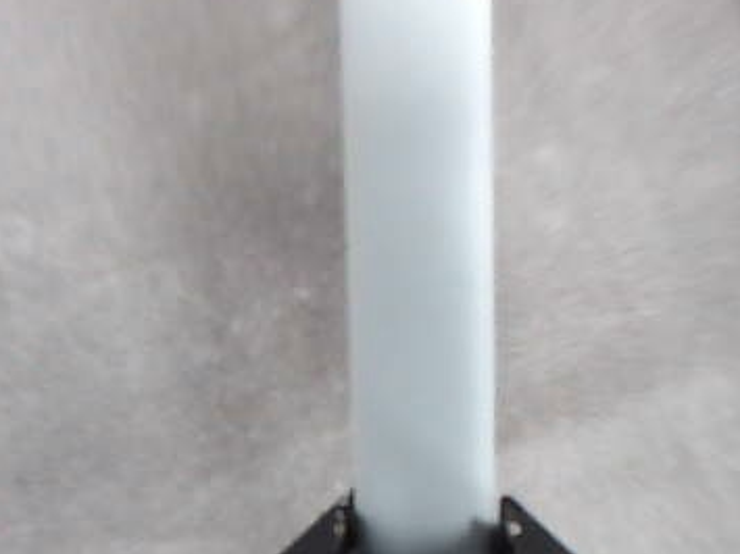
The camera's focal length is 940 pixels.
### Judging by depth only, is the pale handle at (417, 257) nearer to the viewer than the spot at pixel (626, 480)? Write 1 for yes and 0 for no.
1

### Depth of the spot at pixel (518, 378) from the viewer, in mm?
It's 279mm away.

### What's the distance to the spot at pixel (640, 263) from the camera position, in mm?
Roughly 292mm.

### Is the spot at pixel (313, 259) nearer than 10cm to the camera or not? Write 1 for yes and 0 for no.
0

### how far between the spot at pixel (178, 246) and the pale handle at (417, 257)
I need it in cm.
Just about 19.2cm.

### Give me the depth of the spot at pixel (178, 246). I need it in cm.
Somewhere near 29.0cm.

